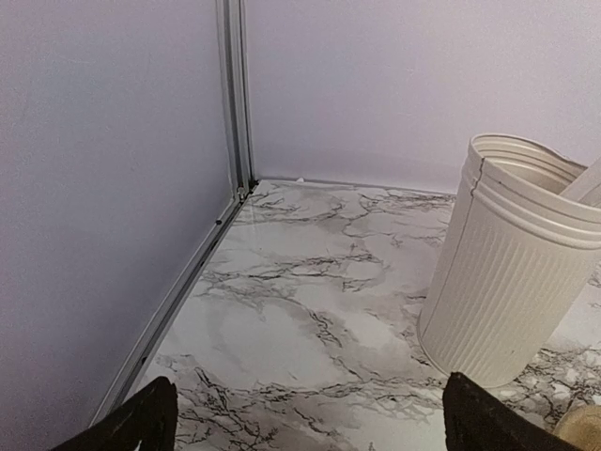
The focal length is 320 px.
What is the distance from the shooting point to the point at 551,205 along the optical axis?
116 mm

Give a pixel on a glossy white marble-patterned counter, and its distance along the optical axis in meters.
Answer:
(300, 329), 0.248 meters

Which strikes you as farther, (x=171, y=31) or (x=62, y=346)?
(x=171, y=31)

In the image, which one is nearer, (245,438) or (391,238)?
(245,438)

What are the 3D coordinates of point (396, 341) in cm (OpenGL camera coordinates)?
(7.2, -8.7, -23.5)

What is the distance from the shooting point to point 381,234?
0.356 meters

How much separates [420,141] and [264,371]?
0.382 metres

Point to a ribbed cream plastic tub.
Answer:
(507,272)

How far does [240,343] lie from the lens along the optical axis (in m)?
0.236

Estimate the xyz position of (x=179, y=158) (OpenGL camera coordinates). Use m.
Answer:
(-0.147, 0.085, -0.343)

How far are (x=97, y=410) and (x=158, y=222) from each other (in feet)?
0.650

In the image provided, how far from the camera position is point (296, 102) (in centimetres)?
44.4

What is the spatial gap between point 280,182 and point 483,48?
35.8 centimetres

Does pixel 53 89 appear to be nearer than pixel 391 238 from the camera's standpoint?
Yes

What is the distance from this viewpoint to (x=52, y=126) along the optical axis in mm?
162

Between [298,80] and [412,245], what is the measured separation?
281mm

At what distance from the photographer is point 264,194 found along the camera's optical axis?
0.437m

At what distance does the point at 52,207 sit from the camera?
0.172 meters

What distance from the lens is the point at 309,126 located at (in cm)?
46.1
